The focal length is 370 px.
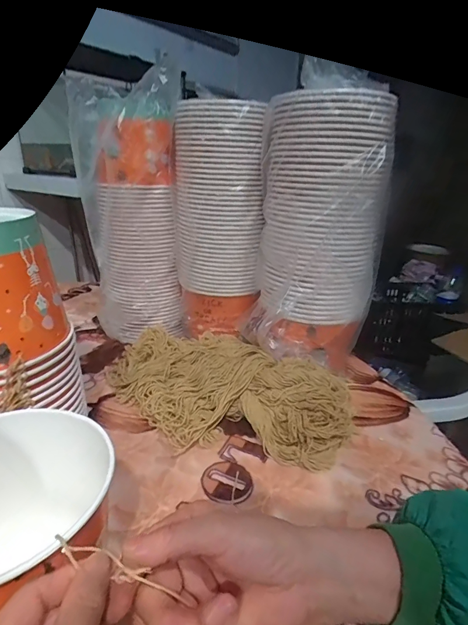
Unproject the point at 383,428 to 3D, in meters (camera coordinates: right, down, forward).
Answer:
(0.215, 0.166, 0.532)

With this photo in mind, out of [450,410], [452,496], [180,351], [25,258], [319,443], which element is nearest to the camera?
[452,496]

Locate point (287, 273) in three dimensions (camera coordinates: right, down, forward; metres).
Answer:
(0.076, -0.055, 0.529)

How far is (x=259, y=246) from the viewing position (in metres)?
0.58

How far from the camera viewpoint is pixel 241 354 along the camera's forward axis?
0.54m

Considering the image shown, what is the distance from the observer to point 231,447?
0.48 metres

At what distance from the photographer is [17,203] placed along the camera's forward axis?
4.107 feet

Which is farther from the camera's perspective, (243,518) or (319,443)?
(319,443)

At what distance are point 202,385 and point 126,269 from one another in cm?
28.8

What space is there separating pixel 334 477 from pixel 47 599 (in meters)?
0.33

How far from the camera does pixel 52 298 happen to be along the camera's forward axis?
1.277 feet

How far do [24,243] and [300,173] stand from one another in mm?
336

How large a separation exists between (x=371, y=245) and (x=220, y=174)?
9.73 inches

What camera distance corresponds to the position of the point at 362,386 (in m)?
0.63

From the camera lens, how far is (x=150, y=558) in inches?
8.99

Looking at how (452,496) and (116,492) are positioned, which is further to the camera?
(116,492)

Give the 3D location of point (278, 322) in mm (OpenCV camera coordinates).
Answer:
(65, 15, 546)

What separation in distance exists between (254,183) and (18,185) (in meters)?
1.00

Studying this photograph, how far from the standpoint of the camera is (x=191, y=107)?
1.726 feet

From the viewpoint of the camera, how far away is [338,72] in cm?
44.2

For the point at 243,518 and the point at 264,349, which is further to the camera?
the point at 264,349

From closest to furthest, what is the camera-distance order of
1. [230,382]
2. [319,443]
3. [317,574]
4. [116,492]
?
[317,574] < [116,492] < [319,443] < [230,382]

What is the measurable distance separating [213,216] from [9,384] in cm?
38.0
